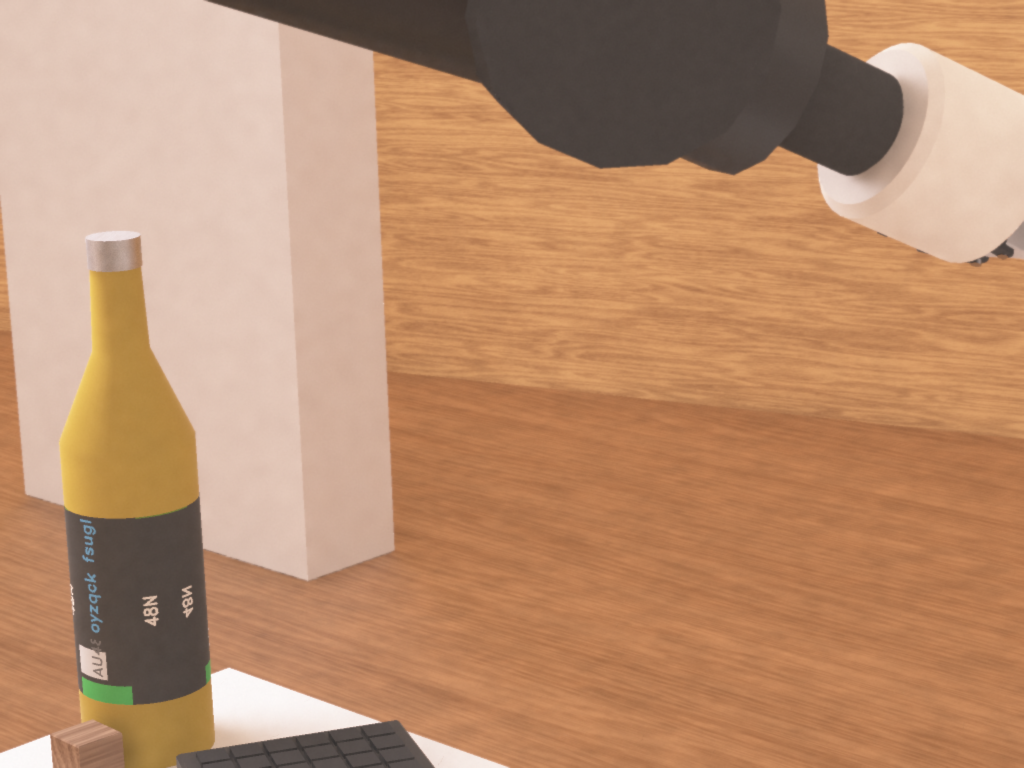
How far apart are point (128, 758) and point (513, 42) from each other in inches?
27.08

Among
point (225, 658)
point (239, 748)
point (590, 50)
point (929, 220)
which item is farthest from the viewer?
point (225, 658)

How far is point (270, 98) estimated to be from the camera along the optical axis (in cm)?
333.7

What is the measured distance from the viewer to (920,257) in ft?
13.642

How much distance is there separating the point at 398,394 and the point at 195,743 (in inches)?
128.11

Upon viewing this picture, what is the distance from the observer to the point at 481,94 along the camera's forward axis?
4.508m

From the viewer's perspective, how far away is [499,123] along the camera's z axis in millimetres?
4504

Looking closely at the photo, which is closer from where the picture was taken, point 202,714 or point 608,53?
point 608,53

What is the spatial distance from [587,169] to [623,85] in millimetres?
3694

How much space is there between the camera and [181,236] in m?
3.542

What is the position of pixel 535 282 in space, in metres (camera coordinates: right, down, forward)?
(0.046, -0.199, 4.548)

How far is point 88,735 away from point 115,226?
2429 millimetres

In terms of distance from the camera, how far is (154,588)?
1.293 m

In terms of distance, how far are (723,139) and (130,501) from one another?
570 mm

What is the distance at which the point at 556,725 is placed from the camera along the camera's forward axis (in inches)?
115.91

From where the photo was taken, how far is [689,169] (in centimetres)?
433.4

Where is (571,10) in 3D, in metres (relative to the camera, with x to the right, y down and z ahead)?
(0.019, -0.120, 0.749)

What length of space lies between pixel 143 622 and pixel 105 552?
0.149 feet

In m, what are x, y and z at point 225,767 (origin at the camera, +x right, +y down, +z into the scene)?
(-0.157, 0.210, 1.269)

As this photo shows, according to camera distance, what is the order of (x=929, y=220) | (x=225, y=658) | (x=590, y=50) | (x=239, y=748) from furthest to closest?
(x=225, y=658), (x=239, y=748), (x=929, y=220), (x=590, y=50)

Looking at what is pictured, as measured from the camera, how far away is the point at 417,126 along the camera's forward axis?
459.3 centimetres

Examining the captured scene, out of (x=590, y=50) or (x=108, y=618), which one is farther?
(x=108, y=618)

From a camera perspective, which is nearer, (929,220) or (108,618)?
(929,220)
